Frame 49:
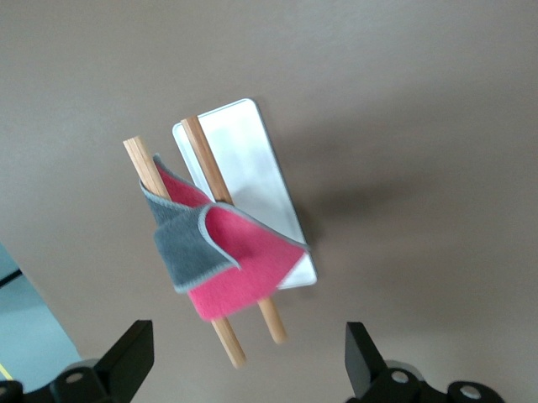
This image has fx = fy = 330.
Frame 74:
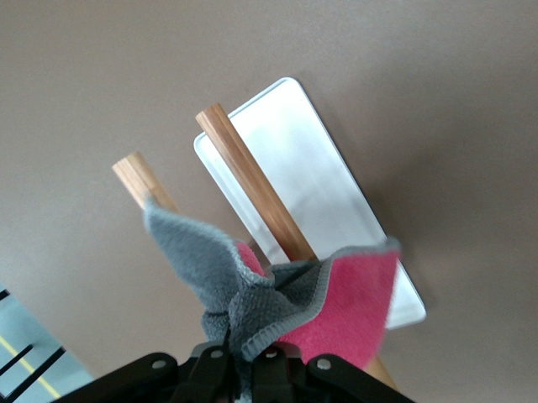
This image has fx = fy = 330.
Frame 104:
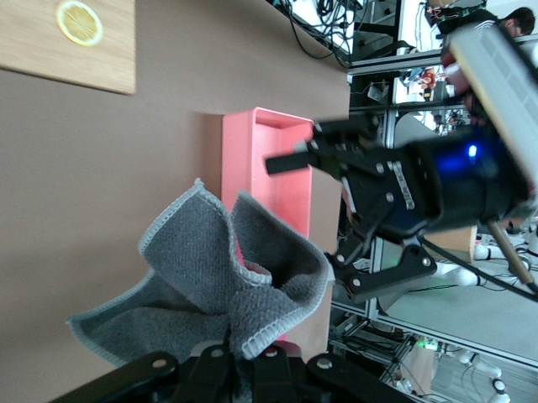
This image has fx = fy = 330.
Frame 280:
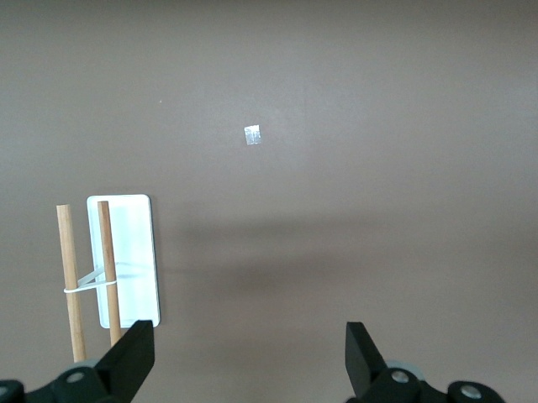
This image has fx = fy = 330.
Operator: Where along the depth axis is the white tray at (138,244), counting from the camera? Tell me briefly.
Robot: Around 57.5 cm.
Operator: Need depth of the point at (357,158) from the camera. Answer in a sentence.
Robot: It's about 56.1 cm away.
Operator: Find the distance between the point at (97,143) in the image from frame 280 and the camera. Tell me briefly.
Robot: Around 56.0 cm.
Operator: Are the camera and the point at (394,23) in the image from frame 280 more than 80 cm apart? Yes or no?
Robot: no
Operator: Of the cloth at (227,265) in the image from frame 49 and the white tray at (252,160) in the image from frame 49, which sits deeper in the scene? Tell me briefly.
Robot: The white tray, I'd say.
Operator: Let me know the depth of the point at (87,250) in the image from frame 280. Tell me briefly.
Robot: About 58.3 cm from the camera.
